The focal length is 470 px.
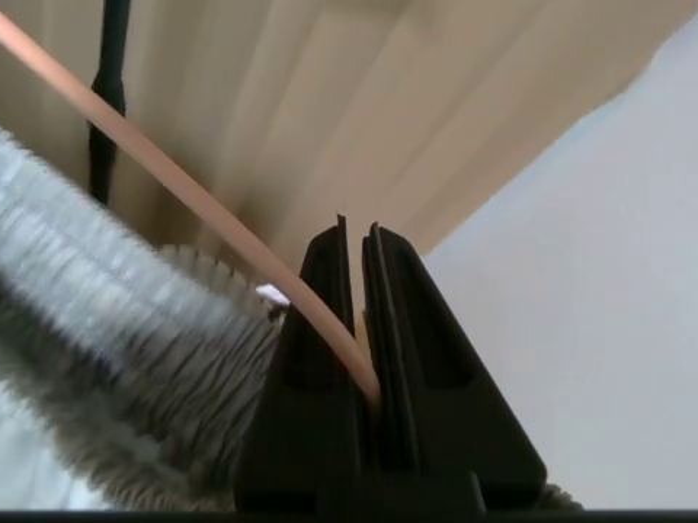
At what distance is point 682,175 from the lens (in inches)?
30.93

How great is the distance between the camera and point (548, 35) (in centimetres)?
78.1

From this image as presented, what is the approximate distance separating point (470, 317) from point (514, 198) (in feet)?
0.943

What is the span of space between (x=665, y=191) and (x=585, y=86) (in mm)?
227

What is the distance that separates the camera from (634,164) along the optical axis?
2.760 feet

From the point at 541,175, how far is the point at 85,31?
83.9cm

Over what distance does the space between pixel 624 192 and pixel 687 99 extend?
166 millimetres

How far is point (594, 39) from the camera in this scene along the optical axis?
787mm

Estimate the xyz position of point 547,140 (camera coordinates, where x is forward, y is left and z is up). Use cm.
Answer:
(96.6, -39.5, 24.3)

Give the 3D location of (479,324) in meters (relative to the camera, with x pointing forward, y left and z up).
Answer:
(1.100, -0.296, -0.145)

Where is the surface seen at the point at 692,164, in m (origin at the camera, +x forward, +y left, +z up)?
(0.775, -0.544, 0.153)

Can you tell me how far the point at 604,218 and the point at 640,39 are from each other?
0.976ft

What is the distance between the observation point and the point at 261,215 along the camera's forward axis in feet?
3.680

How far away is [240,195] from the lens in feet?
3.411

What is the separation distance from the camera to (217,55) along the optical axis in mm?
720

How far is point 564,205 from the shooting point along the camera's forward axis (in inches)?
36.99

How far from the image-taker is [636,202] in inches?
33.04
